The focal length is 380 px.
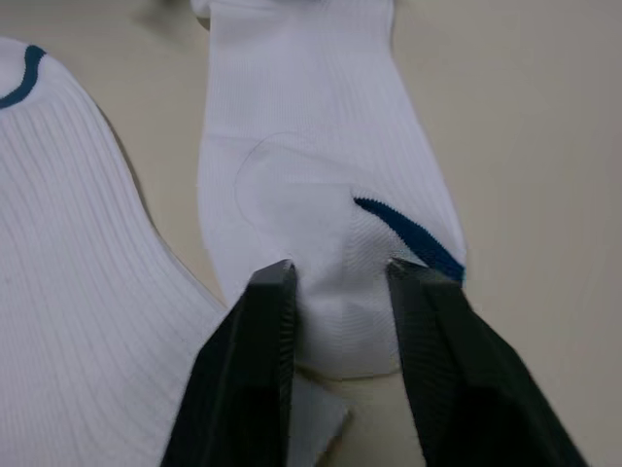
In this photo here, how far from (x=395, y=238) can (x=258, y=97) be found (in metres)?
0.082

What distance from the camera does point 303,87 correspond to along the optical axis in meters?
0.151

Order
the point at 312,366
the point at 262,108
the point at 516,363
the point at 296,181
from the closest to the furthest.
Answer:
the point at 516,363 → the point at 312,366 → the point at 296,181 → the point at 262,108

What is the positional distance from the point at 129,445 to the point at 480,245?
0.109 metres

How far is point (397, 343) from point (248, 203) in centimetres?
5.9

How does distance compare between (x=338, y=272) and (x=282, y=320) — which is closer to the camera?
(x=282, y=320)

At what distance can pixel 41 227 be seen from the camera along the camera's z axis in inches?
4.41

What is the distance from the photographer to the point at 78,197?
0.118 m

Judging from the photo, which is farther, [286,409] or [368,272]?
[368,272]

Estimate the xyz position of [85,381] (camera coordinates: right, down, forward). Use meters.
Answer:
(-0.054, 0.036, 0.091)

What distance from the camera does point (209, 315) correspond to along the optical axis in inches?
3.93

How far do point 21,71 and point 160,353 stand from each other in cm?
13.2

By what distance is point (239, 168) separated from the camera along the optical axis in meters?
0.125

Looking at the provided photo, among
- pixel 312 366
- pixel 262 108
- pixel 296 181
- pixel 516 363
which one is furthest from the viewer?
pixel 262 108

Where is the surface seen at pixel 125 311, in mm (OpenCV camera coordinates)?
(-49, 21, 100)

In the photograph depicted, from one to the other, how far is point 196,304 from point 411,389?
58 mm

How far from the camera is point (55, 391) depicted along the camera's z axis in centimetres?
8.9

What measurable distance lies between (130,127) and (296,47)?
0.260ft

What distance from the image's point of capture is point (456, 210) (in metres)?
0.126

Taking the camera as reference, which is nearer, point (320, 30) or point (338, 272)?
point (338, 272)

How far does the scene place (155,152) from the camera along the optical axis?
0.132 metres

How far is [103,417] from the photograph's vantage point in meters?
0.087

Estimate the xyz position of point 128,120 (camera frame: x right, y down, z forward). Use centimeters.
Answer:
(-6.6, -4.1, 13.9)
